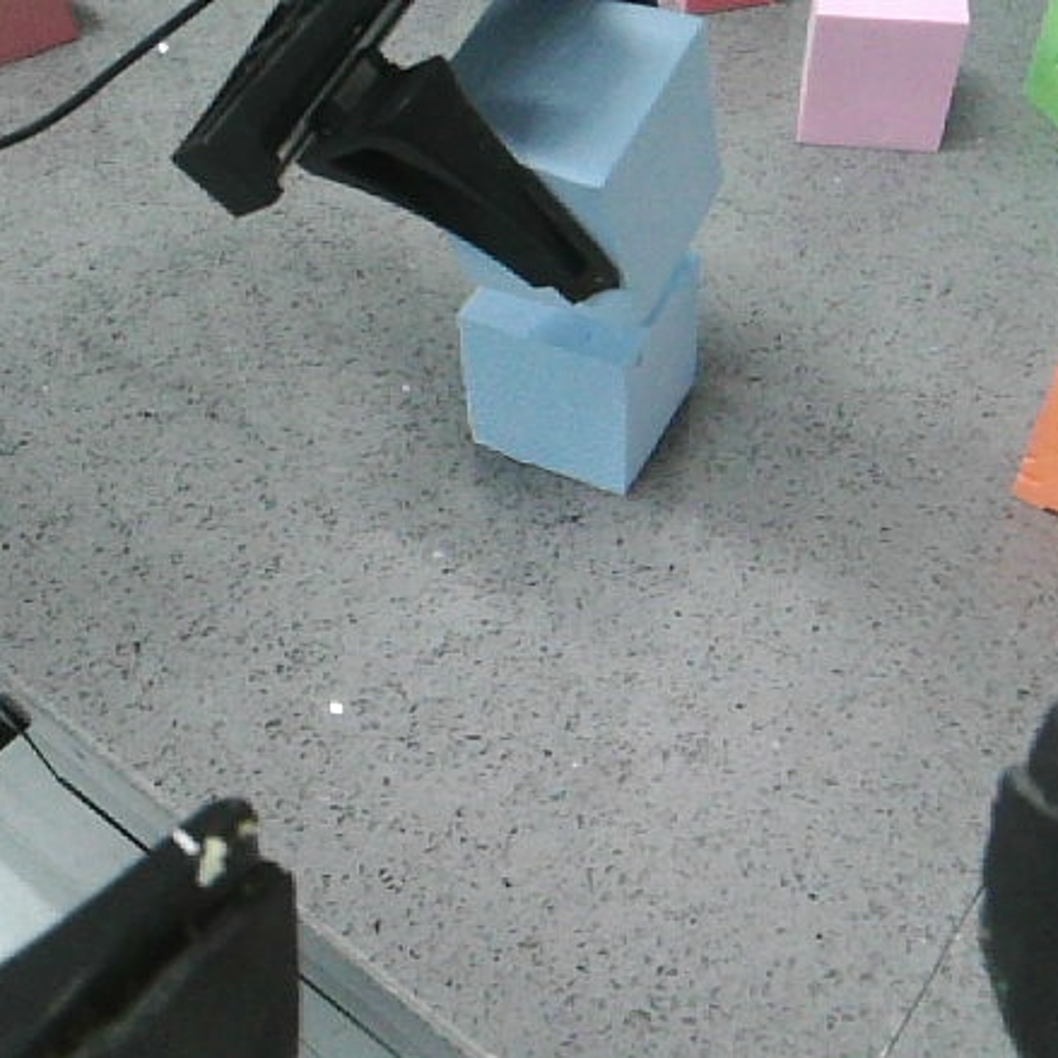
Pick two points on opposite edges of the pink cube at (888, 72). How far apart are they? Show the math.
True span ≈ 6.3 cm
Edge pixels: (805, 66), (956, 77)
Span in the image = √((956 - 805)² + (77 - 66)²) = 151 px
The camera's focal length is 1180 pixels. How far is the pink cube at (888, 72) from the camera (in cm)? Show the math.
Distance = focal length × true span / span in the image = 1180 × 6.3 / 151 = 49.2 cm
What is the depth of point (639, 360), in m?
0.367
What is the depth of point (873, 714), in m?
0.350
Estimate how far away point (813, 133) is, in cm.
53.1
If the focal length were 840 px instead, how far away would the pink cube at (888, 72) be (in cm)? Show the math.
Distance = focal length × true span / span in the image = 840 × 6.3 / 151 = 35.0 cm
